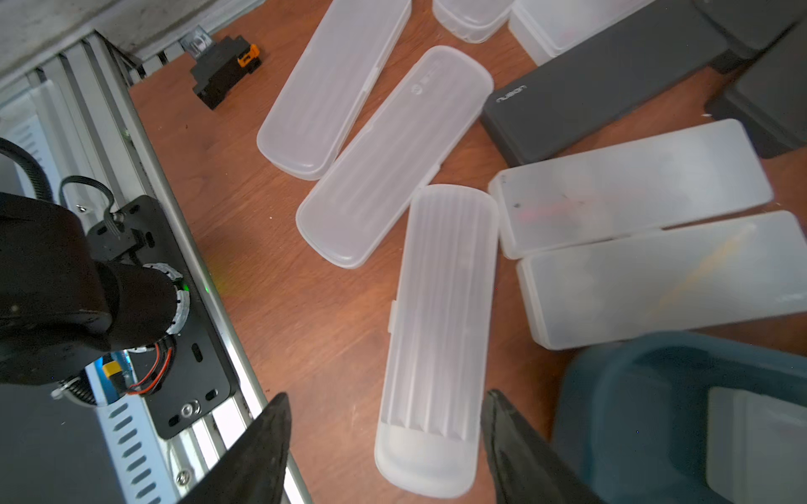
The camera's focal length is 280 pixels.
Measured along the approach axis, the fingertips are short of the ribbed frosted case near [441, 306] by 129mm.
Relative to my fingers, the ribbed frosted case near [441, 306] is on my right.
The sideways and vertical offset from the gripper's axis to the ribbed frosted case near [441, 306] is 42mm to the right and 59mm down.
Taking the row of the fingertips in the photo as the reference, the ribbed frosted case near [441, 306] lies above it.
